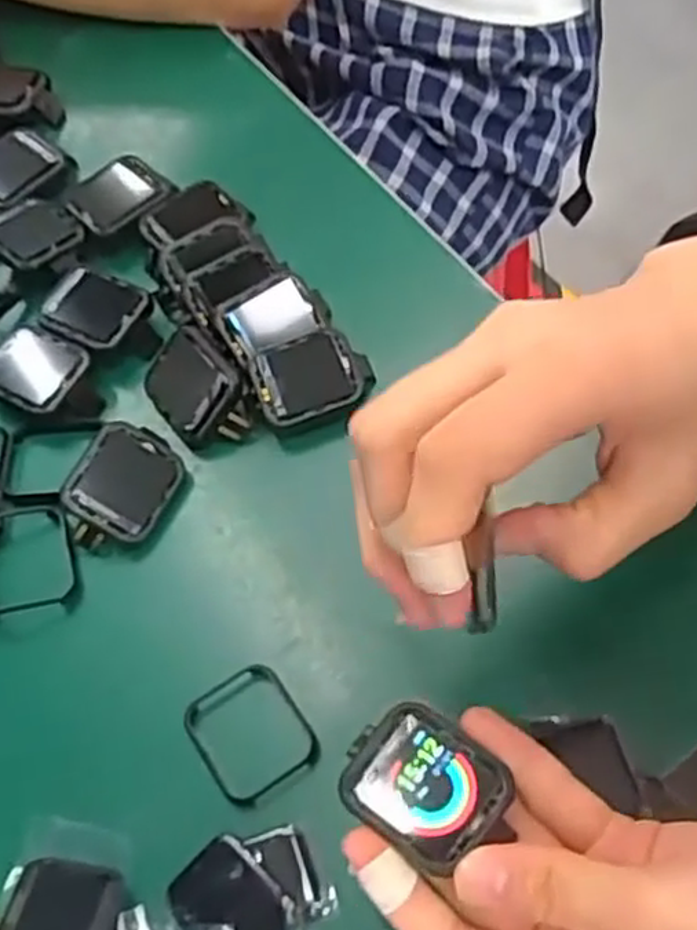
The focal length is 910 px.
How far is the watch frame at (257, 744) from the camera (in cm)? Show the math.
Endpoints: (218, 682), (286, 785)
Real size ~ 4.4 cm
Size in pixels = sqrt((286 - 218)**2 + (785 - 682)**2) = 123 px
Distance = focal length * real size / size in pixels = 910 * 4.4 / 123 = 32.6 cm
